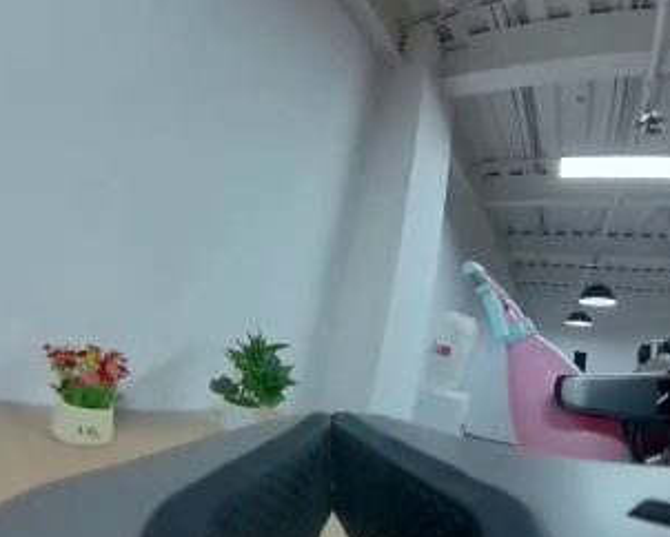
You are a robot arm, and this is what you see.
> Is pixel x=125, y=76 nearer the camera than pixel x=331, y=105 is? Answer yes or no.
Yes.
> Pixel x=460, y=109: more than 9.5 m from the lens or not? Answer yes or no.
No.
> Determine the additional camera distance of pixel x=602, y=187 over pixel x=582, y=114. Give it in m. Reply in plain English.
1.10 m farther.
